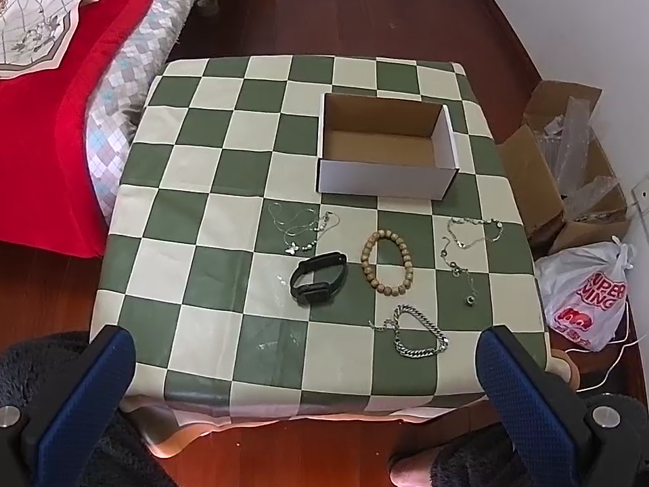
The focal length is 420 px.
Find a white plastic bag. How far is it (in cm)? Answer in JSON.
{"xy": [583, 284], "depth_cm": 77.8}
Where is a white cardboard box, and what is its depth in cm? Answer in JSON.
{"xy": [376, 146], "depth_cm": 60.7}
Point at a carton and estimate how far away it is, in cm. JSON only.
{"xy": [534, 189], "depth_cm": 93.7}
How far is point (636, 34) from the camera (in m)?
0.77
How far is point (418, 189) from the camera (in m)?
0.54
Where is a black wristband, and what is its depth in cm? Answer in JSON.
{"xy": [312, 292], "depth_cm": 46.4}
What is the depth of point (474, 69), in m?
1.44
